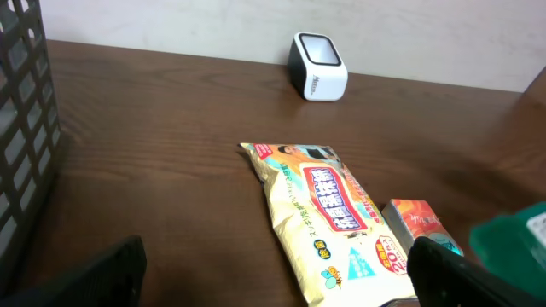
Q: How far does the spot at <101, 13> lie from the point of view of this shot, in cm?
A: About 47.5 centimeters.
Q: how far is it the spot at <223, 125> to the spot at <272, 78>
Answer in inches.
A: Around 8.0 inches.
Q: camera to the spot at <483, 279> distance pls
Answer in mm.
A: Around 66 millimeters.
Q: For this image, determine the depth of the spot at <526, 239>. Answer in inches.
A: 7.9 inches from the camera.
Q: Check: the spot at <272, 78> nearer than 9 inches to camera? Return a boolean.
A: false
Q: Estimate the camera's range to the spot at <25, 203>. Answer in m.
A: 0.200 meters from the camera.
